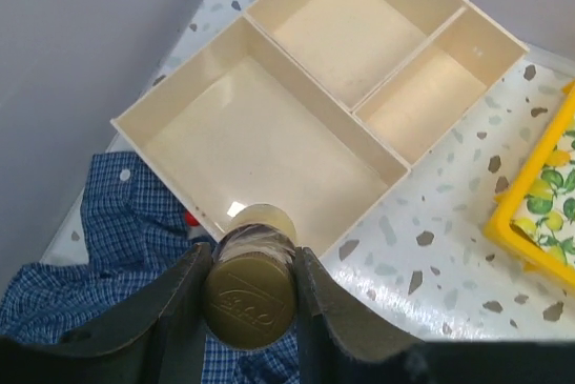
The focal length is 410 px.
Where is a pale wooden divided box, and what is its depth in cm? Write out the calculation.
Location: (316, 99)
Endpoints: (249, 8), (401, 178)
Apparent size = √((401 - 249)² + (178 - 8)²) = 228 px
True size ≈ 22.5 cm
Depth = focal length × true size / apparent size = 410 × 22.5 / 228 = 40.5 cm
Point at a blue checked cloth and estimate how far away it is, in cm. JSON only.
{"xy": [135, 227], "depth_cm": 42.6}
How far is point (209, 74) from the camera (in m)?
0.440
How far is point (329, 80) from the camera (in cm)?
45.8
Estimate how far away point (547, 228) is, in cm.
38.8
